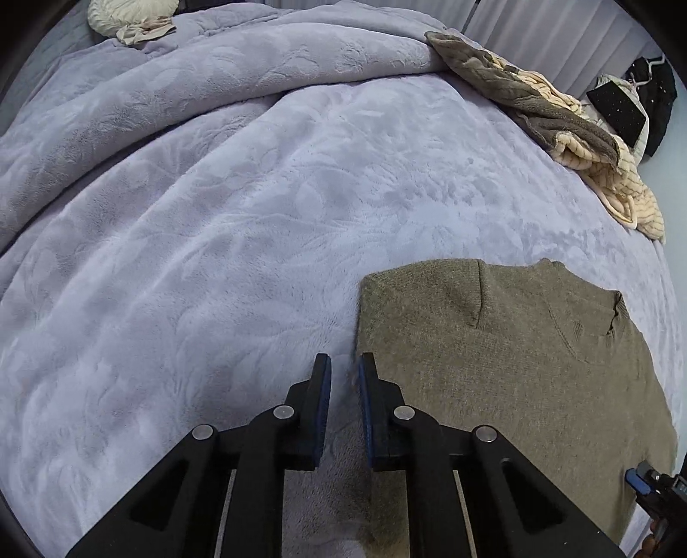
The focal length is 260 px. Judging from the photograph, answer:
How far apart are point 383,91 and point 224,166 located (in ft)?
0.74

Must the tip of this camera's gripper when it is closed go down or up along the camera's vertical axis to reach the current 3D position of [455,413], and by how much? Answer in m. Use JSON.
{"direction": "down", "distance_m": 0.034}

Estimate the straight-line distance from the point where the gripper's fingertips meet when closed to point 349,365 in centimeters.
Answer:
0.8

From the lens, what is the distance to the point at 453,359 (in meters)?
0.14

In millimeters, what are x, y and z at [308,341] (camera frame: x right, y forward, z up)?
(-19, 136, -26)

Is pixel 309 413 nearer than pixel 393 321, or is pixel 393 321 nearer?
pixel 309 413

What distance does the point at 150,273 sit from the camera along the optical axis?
5.13 inches

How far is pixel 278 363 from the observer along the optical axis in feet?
0.42

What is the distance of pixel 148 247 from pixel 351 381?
0.15 m

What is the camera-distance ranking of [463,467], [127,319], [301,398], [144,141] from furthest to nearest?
[144,141]
[127,319]
[301,398]
[463,467]

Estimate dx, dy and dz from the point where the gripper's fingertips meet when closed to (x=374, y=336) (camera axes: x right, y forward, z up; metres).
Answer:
(0.016, 0.007, 0.011)

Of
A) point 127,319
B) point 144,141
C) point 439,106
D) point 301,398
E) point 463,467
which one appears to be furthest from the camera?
point 439,106

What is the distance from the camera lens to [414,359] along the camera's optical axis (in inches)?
5.40

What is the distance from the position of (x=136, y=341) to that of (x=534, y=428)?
260 mm

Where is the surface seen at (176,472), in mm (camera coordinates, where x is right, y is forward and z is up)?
(-46, 48, -49)

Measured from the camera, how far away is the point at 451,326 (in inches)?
5.93

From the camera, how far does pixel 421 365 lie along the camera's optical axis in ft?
0.45

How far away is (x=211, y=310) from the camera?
131 mm

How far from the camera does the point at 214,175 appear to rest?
0.16 metres

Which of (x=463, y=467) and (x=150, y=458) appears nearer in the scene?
(x=463, y=467)

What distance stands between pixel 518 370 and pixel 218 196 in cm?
23.7

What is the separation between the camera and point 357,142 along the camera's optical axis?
0.20 metres

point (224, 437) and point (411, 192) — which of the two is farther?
point (411, 192)

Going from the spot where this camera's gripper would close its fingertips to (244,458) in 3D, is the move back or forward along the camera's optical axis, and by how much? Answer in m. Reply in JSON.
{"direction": "back", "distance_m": 0.074}

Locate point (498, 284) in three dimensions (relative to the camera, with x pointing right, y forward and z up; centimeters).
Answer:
(11.2, 17.0, 0.5)

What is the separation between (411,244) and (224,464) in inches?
6.27

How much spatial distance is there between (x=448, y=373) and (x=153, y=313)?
0.570 ft
